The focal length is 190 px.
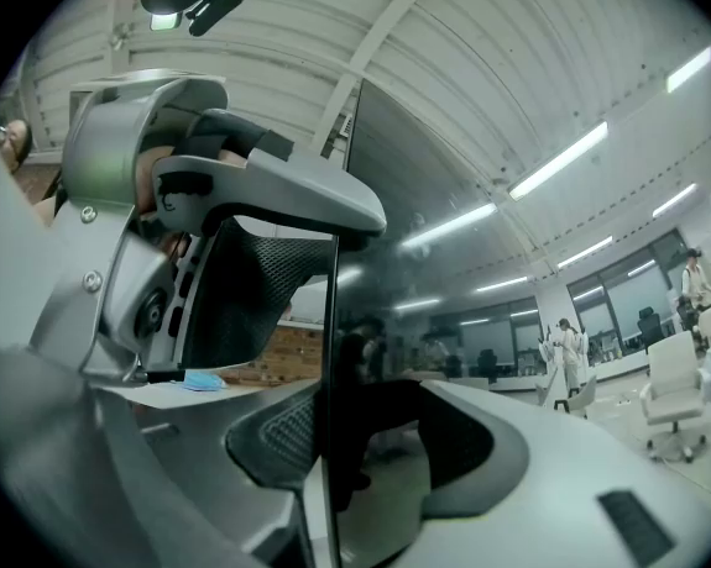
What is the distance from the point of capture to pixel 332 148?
1283mm

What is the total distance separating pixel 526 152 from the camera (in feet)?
3.965

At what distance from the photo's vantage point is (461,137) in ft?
4.203

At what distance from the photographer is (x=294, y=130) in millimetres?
1342

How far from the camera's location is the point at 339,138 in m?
1.202

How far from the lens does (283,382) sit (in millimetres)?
1020

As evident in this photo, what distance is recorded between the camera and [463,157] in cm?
145.2

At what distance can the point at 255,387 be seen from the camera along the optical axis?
0.933 m

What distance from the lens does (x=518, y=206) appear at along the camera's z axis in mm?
1856
